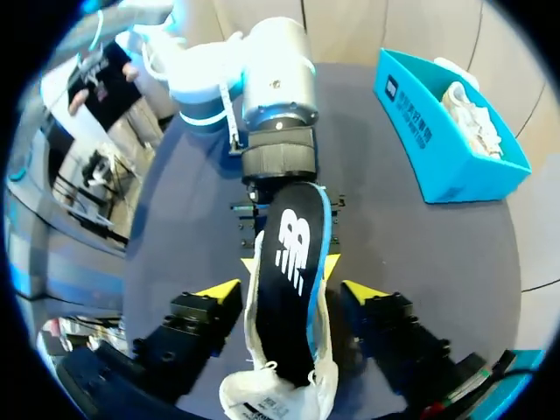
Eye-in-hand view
**Question:** Estimate depth: pixel column 282, row 93.
A: 16.7 centimetres
B: 8.7 centimetres
C: 32.2 centimetres
D: 61.9 centimetres
**Answer:** A

**Question:** Estimate depth: pixel column 350, row 274.
A: 14.5 centimetres
B: 24.1 centimetres
**Answer:** B

**Question:** Estimate depth: pixel column 231, row 248.
A: 27.8 centimetres
B: 52.3 centimetres
**Answer:** A

**Question:** Estimate depth: pixel column 234, row 120.
A: 20.4 centimetres
B: 43.9 centimetres
**Answer:** A

